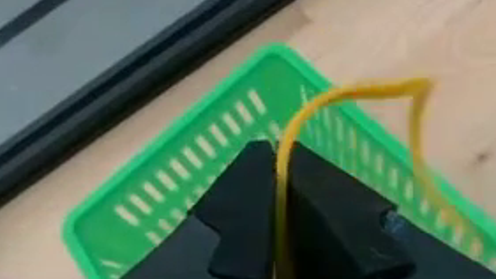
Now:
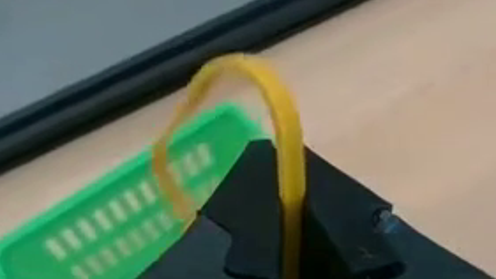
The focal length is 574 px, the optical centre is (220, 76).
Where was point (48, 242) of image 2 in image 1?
[118, 209]
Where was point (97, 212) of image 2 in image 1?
[162, 171]
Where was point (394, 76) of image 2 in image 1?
out of view
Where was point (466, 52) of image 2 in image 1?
out of view
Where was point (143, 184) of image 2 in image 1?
[200, 138]
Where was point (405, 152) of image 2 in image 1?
[465, 67]
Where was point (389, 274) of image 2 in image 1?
on the gripper
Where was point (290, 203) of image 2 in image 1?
on the gripper
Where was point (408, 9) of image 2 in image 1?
out of view
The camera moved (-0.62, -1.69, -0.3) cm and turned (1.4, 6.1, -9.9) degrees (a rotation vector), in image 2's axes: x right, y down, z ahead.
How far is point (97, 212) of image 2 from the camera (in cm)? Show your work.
Same point in image 1: (162, 171)
Lens distortion: small
With the camera's turn undone = (162, 171) rotated by (-1.4, -6.1, 9.9) degrees = (82, 170)
Shift in y = 170 - 212 = -42 px
Pixels from centre = 170 - 76 = 94 px
Depth = (focal length · move down - pixels from centre · move ahead) / shift = (574 · (-1.69) - 94 · (-0.3)) / (-42) = (-970.06 - (-28.2)) / (-42) = -941.86 / (-42) = 22.4 cm
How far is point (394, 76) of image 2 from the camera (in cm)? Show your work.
Same point in image 1: out of view, so can't triangulate
Estimated depth ≈ 29.3 cm
